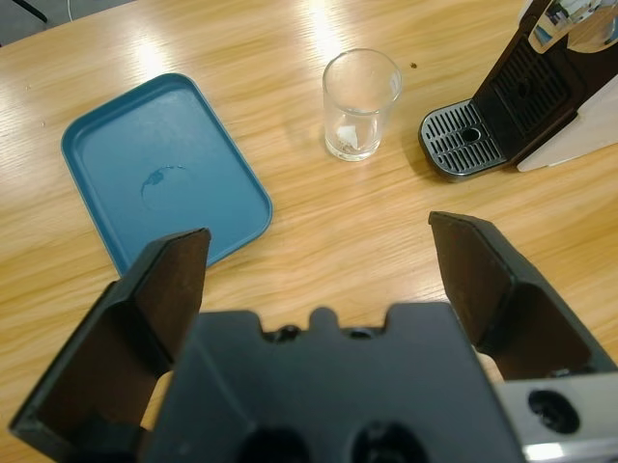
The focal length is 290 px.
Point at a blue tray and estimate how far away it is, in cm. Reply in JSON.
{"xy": [157, 168], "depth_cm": 32.7}
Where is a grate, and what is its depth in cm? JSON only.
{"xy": [460, 147], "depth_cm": 30.7}
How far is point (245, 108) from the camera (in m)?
0.347
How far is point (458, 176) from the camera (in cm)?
30.2
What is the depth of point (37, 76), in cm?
35.7
